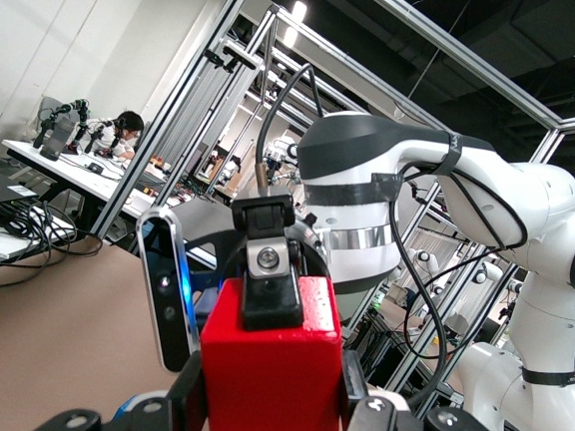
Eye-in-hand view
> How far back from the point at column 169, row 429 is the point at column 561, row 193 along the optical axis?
around 0.375 meters
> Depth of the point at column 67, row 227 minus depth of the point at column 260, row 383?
around 1.150 meters
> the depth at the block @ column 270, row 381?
around 0.130 meters
